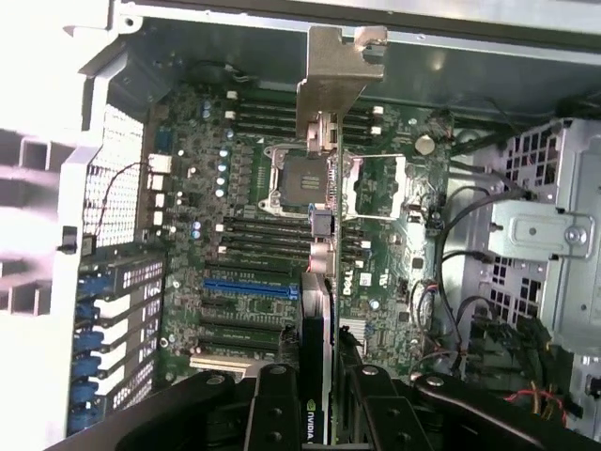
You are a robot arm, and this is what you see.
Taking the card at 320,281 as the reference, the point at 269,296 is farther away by 24 cm.
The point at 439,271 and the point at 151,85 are 32 cm apart.
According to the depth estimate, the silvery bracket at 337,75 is 11 cm from the camera.
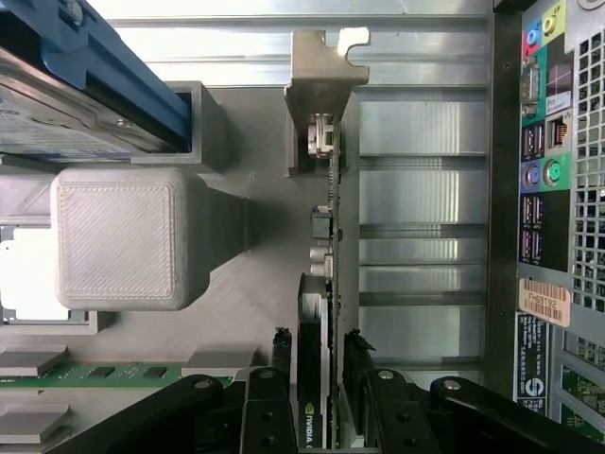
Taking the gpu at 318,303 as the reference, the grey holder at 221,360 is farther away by 6 cm.
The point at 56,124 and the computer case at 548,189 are 21 cm apart.
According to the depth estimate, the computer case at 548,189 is 17 cm from the camera.
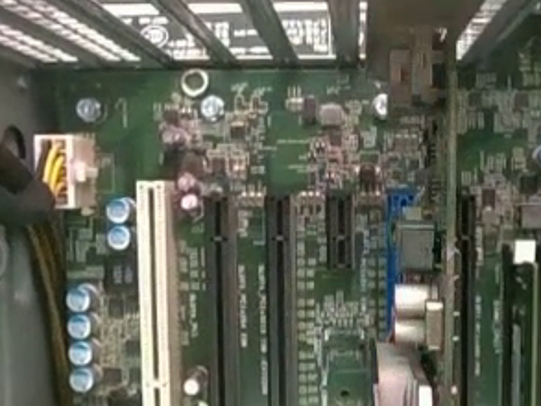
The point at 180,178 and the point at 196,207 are 1 cm apart.
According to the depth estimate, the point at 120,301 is 26 cm from the camera.
